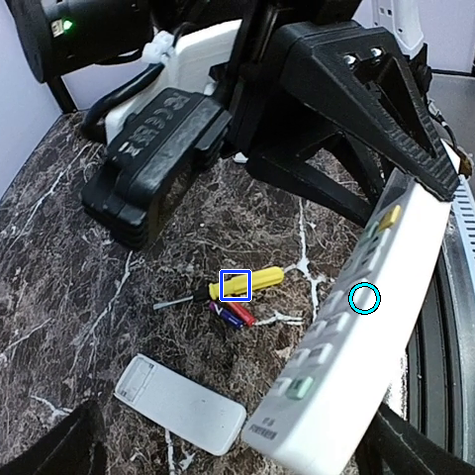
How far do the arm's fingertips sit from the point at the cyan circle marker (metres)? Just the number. 0.053
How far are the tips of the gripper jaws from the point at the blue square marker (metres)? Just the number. 0.268
